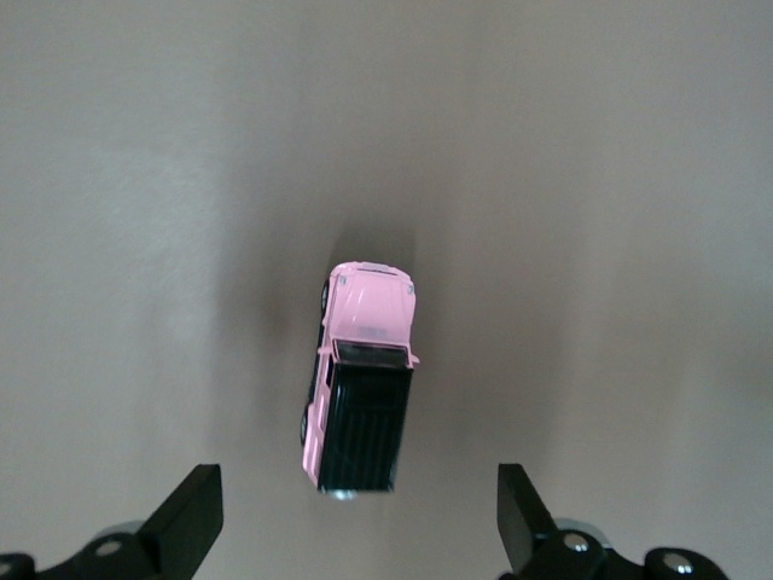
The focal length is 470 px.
Measure longest side of the pink jeep toy at [353, 419]. Report lengths in cm.
Approx. 13.2cm
Report the depth value at the pink jeep toy at [353, 419]. Report lengths in cm.
Approx. 24.4cm
would the pink jeep toy at [353, 419] be more than 3cm across
Yes
